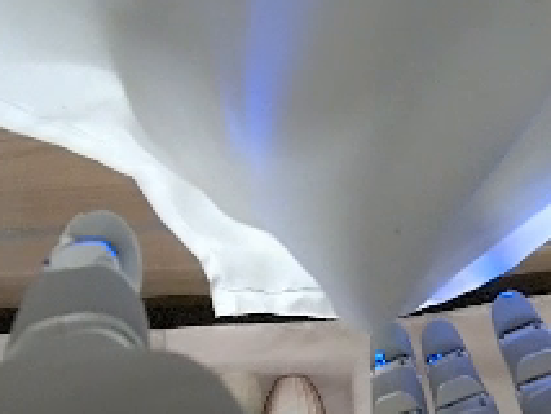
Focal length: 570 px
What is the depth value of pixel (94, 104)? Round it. 8 inches
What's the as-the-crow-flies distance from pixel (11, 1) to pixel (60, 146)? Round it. 4 inches
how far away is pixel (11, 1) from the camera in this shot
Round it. 6 inches
